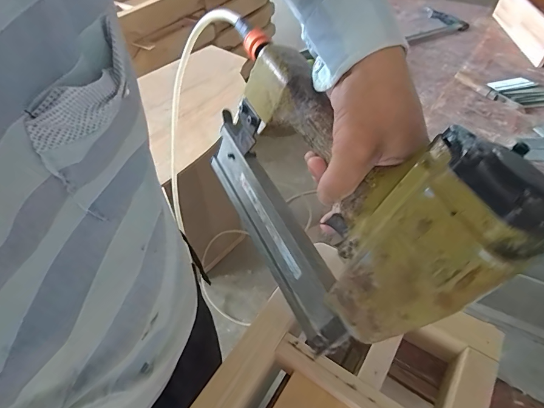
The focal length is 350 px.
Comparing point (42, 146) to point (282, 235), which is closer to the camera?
point (42, 146)

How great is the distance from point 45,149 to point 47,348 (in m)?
0.11

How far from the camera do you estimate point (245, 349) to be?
0.36 metres

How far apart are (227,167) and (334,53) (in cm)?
21.2

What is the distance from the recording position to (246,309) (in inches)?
51.36

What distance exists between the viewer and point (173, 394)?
1.411 ft

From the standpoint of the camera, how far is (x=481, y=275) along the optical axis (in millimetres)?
171

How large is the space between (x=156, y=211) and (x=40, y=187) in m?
0.10

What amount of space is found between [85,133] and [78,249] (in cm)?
8.0

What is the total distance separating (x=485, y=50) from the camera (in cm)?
102.7

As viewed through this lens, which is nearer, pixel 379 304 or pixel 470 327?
pixel 379 304

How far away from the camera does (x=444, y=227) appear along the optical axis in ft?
0.59

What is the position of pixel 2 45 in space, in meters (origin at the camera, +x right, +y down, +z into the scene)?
(-0.111, -0.065, 0.146)

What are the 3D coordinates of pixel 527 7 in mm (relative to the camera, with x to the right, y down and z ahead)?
(765, -586, 1015)

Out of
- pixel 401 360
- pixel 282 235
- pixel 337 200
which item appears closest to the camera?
pixel 337 200

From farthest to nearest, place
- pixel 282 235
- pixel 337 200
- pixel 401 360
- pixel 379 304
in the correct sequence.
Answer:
pixel 401 360 → pixel 282 235 → pixel 337 200 → pixel 379 304

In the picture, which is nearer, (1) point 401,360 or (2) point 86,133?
(2) point 86,133

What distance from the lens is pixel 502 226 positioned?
6.26 inches

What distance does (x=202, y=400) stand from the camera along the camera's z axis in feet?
1.11

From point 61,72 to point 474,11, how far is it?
1.46 metres

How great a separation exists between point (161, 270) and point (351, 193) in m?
0.16

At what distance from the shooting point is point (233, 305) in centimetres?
132.8

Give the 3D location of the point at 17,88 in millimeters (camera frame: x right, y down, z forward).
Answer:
(-111, -51, 154)
